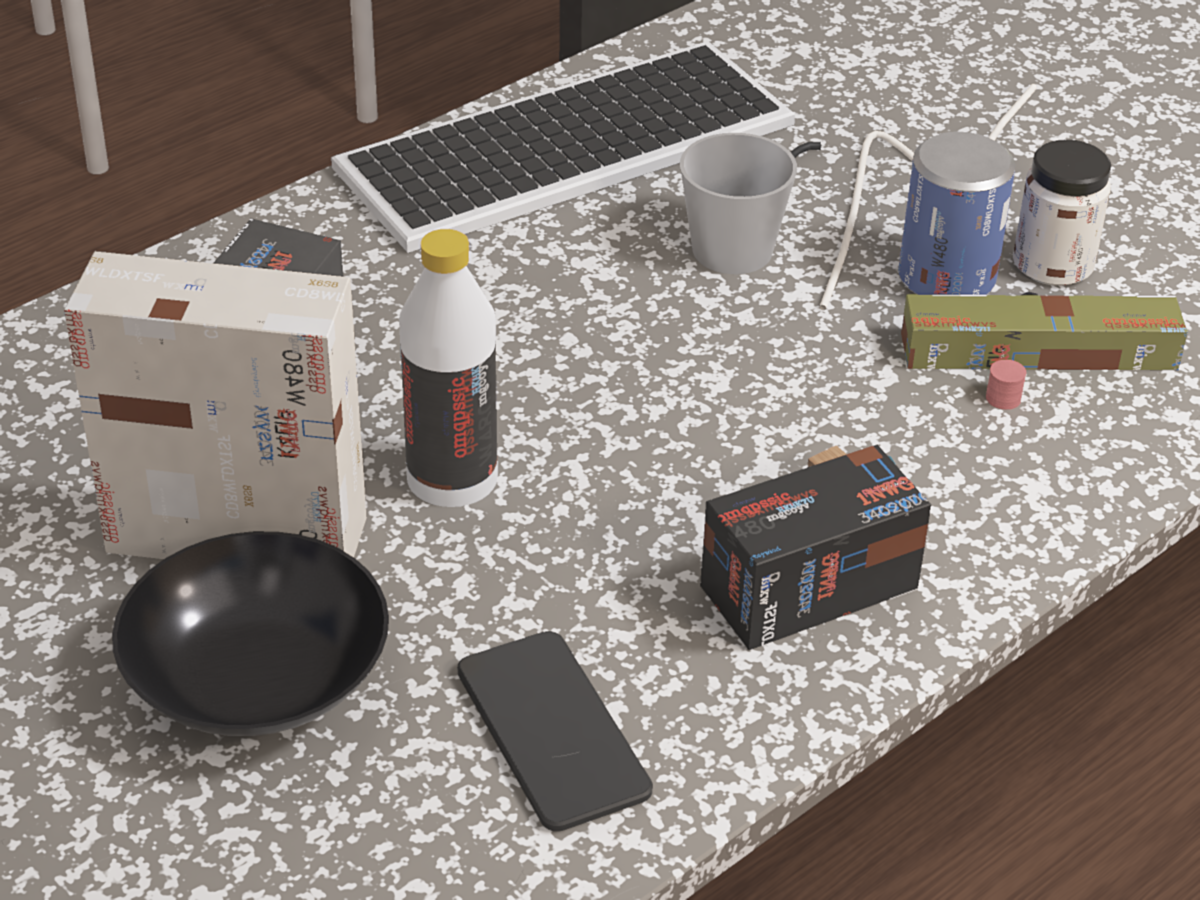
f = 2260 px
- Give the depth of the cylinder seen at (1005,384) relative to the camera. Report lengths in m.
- It's about 1.59 m away.
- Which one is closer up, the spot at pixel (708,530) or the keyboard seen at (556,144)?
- The spot at pixel (708,530) is closest.
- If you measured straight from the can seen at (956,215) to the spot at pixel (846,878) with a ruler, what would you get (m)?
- It's about 0.81 m.
